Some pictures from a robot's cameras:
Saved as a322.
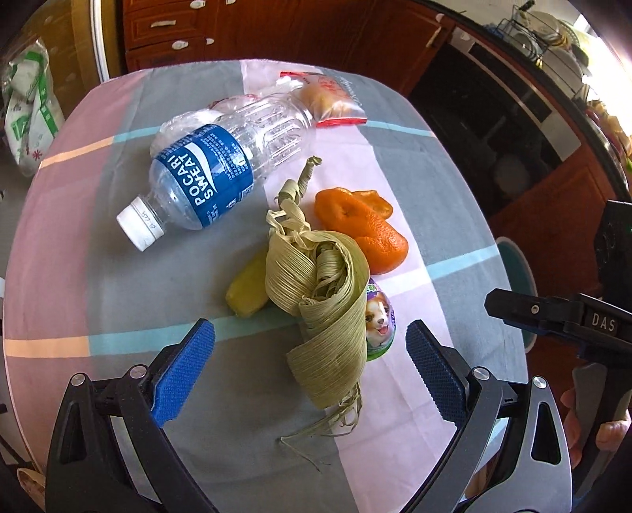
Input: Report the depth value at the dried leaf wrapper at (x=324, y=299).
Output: approx. 123 millimeters
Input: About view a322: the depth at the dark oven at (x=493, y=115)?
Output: approx. 467 millimeters
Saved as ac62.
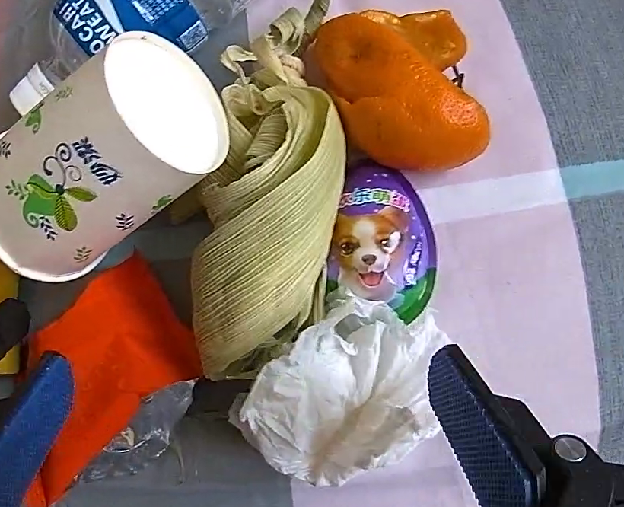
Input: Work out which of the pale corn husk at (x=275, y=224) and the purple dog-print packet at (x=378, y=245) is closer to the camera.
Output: the pale corn husk
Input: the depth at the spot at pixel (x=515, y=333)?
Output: approx. 174 millimeters
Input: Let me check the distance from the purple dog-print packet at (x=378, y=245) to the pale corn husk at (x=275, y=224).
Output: approx. 42 millimeters
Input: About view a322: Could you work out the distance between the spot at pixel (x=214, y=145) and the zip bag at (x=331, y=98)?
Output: approx. 178 millimeters
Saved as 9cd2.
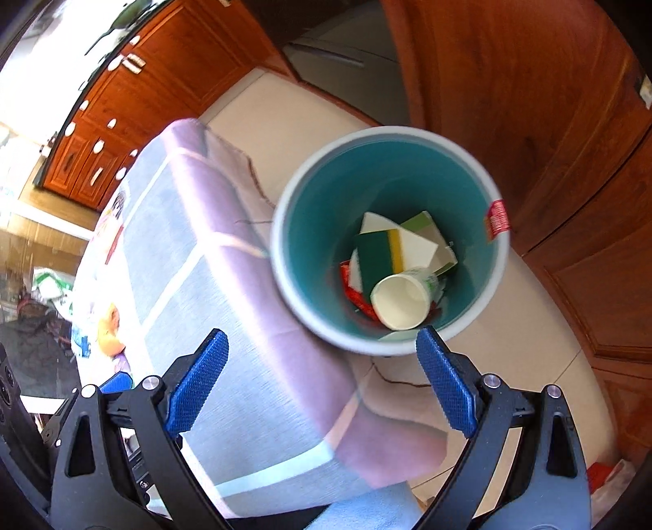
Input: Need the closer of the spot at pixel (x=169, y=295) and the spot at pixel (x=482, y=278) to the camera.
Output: the spot at pixel (x=482, y=278)
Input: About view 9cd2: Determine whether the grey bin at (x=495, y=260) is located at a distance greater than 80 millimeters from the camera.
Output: yep
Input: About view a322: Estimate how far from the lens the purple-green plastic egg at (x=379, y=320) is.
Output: approx. 151 millimeters
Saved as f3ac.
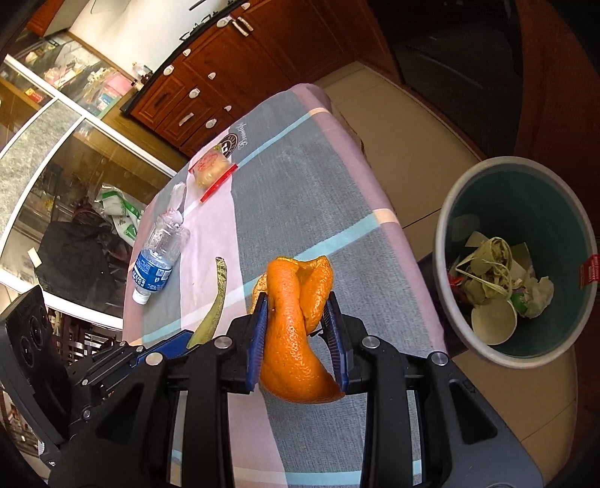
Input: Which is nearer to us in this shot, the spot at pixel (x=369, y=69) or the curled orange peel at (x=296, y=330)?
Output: the curled orange peel at (x=296, y=330)
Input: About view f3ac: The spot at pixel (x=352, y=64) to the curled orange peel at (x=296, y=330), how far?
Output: approx. 1449 millimeters
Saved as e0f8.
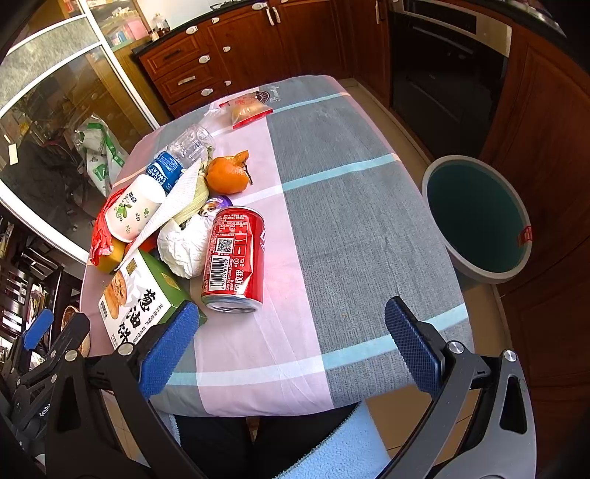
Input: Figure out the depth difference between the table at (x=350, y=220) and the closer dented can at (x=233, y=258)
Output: approx. 45 millimeters
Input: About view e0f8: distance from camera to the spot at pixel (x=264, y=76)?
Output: approx. 1134 millimeters
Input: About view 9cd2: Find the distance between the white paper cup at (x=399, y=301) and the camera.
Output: approx. 293 millimeters
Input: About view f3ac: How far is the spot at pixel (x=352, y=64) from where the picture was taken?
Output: approx. 1017 millimeters
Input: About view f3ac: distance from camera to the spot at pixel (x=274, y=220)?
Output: approx. 258 millimeters
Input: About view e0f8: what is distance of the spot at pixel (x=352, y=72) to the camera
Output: approx. 1148 millimeters
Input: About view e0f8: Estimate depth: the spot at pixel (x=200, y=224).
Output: approx. 224 millimeters
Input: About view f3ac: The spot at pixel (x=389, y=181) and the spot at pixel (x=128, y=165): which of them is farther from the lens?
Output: the spot at pixel (x=128, y=165)
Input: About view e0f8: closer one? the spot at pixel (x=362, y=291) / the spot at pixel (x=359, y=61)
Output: the spot at pixel (x=362, y=291)
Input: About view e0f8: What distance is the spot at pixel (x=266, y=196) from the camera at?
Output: approx. 283 millimeters
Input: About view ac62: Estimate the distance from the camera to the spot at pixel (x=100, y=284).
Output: approx. 170 millimeters
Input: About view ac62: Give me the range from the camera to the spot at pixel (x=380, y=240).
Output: approx. 162 millimeters
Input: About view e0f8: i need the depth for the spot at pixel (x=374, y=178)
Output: approx. 259 millimeters
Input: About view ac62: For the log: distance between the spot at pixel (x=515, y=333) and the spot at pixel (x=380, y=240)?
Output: approx. 70 millimeters
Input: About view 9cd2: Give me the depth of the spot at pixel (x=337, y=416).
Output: approx. 183 millimeters
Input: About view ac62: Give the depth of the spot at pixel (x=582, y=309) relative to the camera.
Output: approx. 173 millimeters
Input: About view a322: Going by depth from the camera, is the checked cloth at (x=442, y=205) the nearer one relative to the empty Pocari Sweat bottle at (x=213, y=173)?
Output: nope
